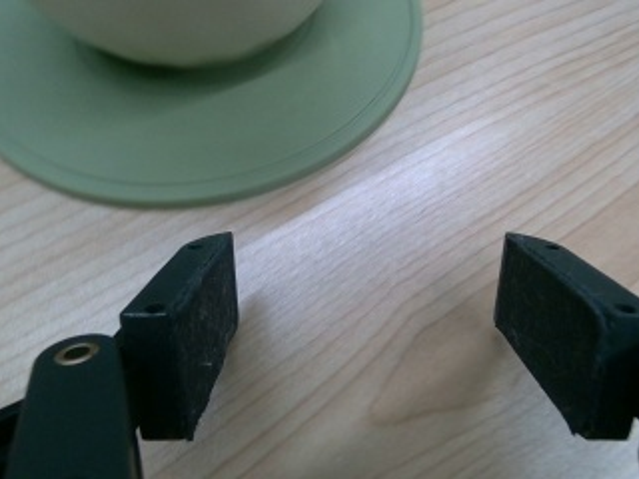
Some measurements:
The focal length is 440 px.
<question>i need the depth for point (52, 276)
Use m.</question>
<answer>0.114 meters.</answer>
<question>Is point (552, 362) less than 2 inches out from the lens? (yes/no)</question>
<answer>No.</answer>
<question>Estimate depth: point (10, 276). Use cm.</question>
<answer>11.4 centimeters.</answer>
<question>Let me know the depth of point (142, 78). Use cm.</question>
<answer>14.0 centimeters.</answer>
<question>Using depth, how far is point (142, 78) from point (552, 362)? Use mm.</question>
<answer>138 millimeters.</answer>
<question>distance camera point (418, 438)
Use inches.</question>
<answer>3.8 inches.</answer>
